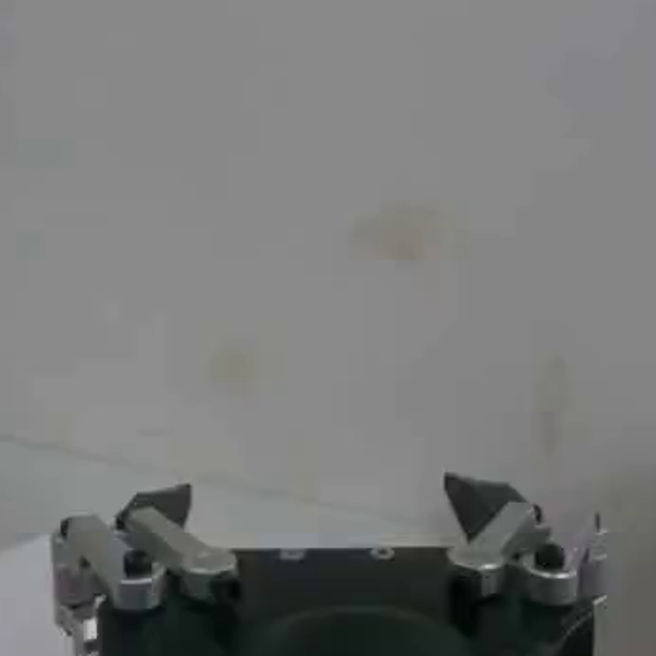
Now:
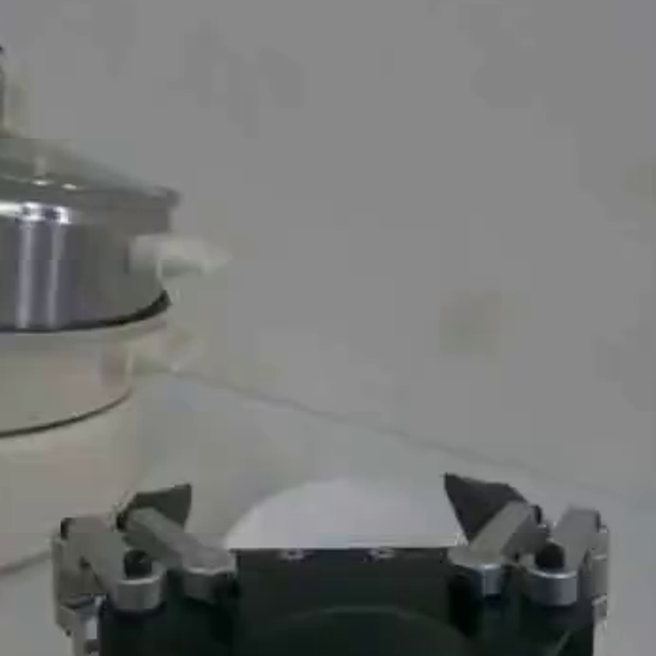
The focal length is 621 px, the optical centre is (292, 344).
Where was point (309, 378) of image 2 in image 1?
[90, 421]
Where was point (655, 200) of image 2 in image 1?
[385, 249]
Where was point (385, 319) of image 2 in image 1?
[158, 362]
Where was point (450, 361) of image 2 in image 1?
[221, 399]
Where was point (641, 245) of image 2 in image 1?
[377, 289]
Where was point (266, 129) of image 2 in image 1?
[31, 181]
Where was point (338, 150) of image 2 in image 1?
[103, 202]
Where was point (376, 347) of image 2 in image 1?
[151, 389]
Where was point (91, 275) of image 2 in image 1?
out of view
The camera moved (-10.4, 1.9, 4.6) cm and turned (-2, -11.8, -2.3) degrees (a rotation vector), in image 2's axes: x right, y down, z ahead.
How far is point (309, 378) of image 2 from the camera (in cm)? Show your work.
In image 1: (90, 421)
Lens distortion: small
Corrected for the turn = (90, 421) rotated by (2, 11.8, 2.3) degrees = (222, 391)
Disparity in x = 222 - 309 = -87 px
Pixels from centre = 222 - 292 = -70 px
Depth = (focal length * move right - pixels from centre * move ahead) / disparity = (621 * (-10.4) - (-70) * 4.6) / (-87) = (-6458.4 - (-322)) / (-87) = -6136.4 / (-87) = 70.5 cm
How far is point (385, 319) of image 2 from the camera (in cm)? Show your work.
In image 1: (158, 362)
Lens distortion: small
Corrected for the turn = (158, 362) rotated by (2, 11.8, 2.3) degrees = (288, 337)
Disparity in x = 288 - 385 = -97 px
Pixels from centre = 288 - 292 = -4 px
Depth = (focal length * move right - pixels from centre * move ahead) / disparity = (621 * (-10.4) - (-4) * 4.6) / (-97) = (-6458.4 - (-18.4)) / (-97) = -6440 / (-97) = 66.4 cm
